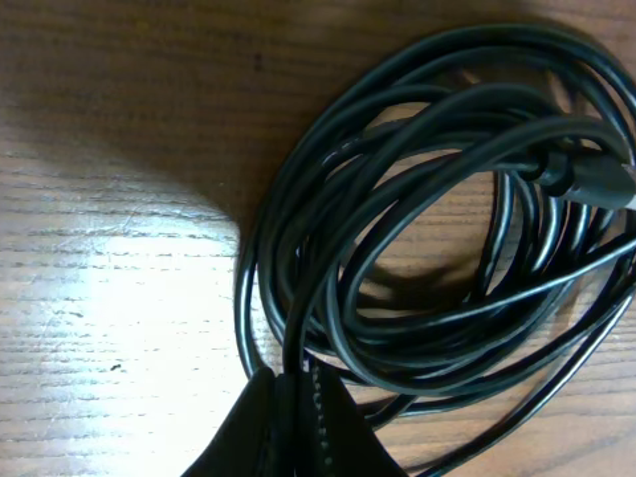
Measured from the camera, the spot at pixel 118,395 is 130 mm away.
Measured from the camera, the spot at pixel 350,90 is 106 mm away.
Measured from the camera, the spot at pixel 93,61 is 91 mm away.
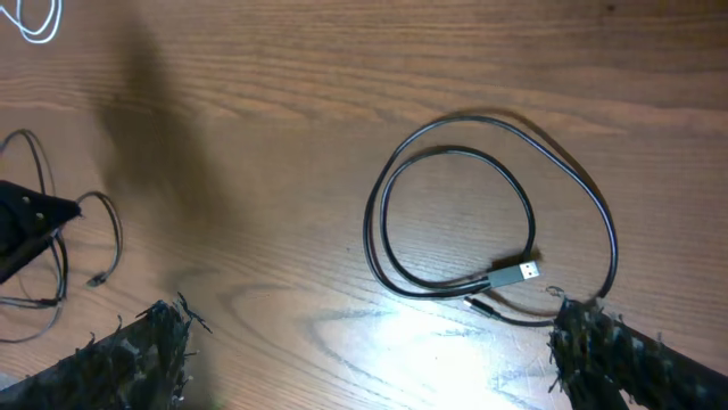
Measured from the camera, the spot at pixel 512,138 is 314 mm away.
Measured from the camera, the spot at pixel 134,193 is 487 mm away.
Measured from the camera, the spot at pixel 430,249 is 343 mm away.
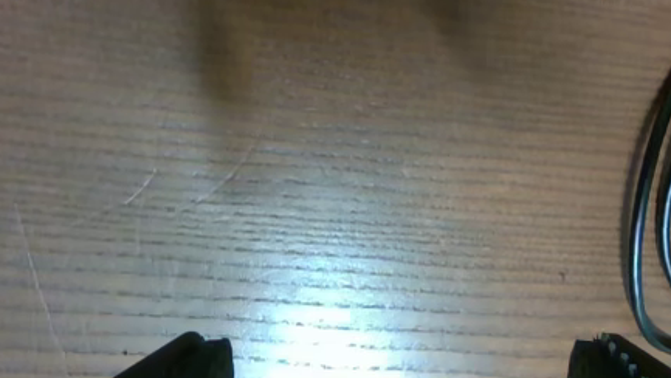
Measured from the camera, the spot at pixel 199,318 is 174 mm away.
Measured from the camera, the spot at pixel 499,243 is 174 mm away.
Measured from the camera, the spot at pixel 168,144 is 158 mm away.
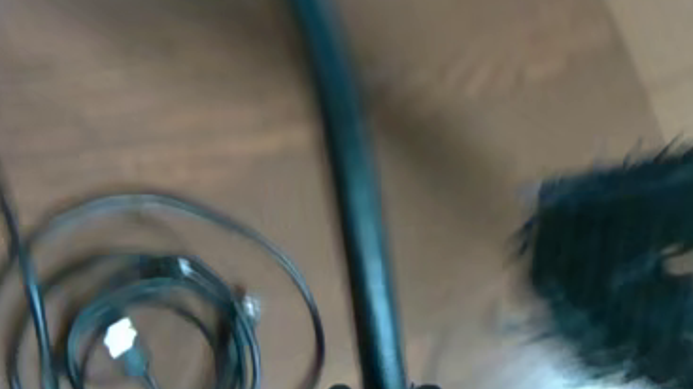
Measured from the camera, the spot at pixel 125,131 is 395 mm away.
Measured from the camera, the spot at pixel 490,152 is 604 mm away.
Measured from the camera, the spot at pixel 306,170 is 468 mm away.
